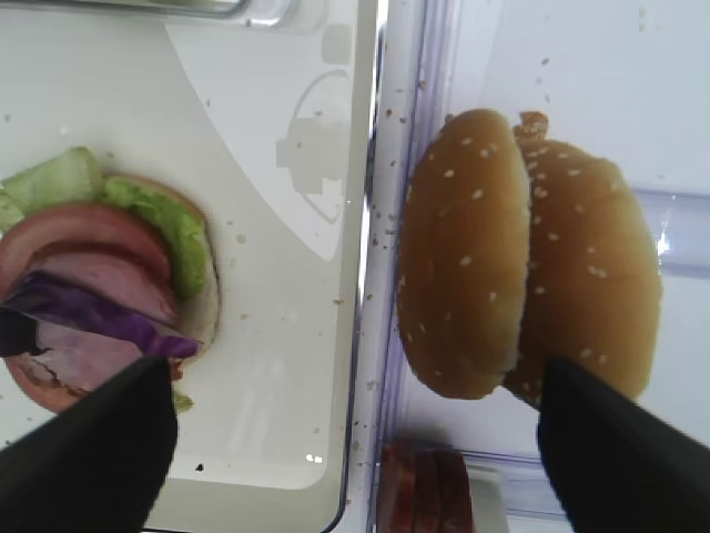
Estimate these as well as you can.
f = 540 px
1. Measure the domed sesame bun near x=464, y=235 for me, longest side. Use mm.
83 mm.
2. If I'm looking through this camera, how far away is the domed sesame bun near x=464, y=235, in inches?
5.4 in.
